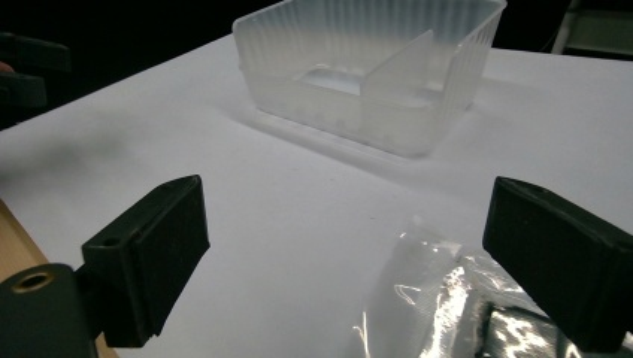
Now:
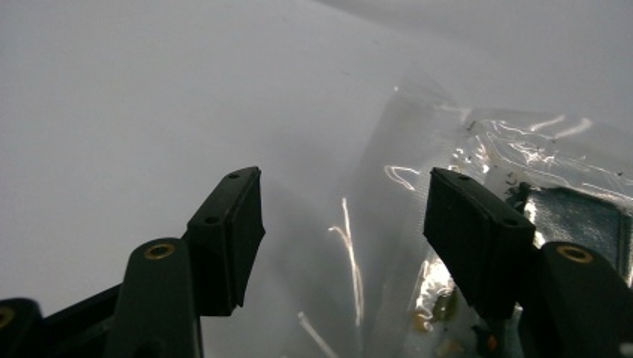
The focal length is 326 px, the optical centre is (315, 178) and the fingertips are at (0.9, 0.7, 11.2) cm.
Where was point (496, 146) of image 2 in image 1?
[475, 275]
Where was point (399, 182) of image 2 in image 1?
[404, 298]
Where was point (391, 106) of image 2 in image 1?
[401, 242]
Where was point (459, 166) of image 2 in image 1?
[448, 287]
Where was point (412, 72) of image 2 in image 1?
[417, 217]
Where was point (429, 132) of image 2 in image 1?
[428, 262]
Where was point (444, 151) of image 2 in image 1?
[438, 276]
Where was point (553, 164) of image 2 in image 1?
[515, 289]
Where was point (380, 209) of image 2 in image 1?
[389, 317]
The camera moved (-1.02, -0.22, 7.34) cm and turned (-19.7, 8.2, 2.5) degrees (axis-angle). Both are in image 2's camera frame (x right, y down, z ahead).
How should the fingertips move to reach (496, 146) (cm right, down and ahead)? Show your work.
Match in image 1: (475, 275)
Lens distortion: small
With the camera's turn undone = (475, 275) rotated by (19.7, -8.2, -2.5) degrees = (417, 153)
Shift in x = 417 - 496 = -79 px
Pixels from centre = 417 - 315 = 102 px
Depth = (focal length · move right - pixels from centre · move ahead) / shift = (326 · (-1.02) - 102 · 7.34) / (-79) = (-332.52 - 748.68) / (-79) = -1081.2 / (-79) = 13.7 cm
Right of the camera = (x - centre x) · depth / focal length = (496 - 315) · 13.7 / 326 = 7.6 cm
Down from the camera = (y - centre y) · depth / focal length = (146 - 178) · 13.7 / 326 = -1.3 cm
Offset = (right, down, depth) - fingertips = (7.6, -1.3, 13.7) - (0.9, 0.7, 11.2) = (6.7, -2.0, 2.5) cm
Between the fingers? no
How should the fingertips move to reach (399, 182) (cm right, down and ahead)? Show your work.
Match in image 1: (404, 298)
Lens distortion: small
With the camera's turn undone = (404, 298) rotated by (19.7, -8.2, -2.5) degrees = (354, 177)
Shift in x = 354 - 399 = -45 px
Pixels from centre = 354 - 315 = 39 px
Depth = (focal length · move right - pixels from centre · move ahead) / shift = (326 · (-1.02) - 39 · 7.34) / (-45) = (-332.52 - 286.26) / (-45) = -618.78 / (-45) = 13.8 cm
Right of the camera = (x - centre x) · depth / focal length = (399 - 315) · 13.8 / 326 = 3.6 cm
Down from the camera = (y - centre y) · depth / focal length = (182 - 178) · 13.8 / 326 = 0.2 cm
Offset = (right, down, depth) - fingertips = (3.6, 0.2, 13.8) - (0.9, 0.7, 11.2) = (2.7, -0.5, 2.6) cm
Between the fingers? no
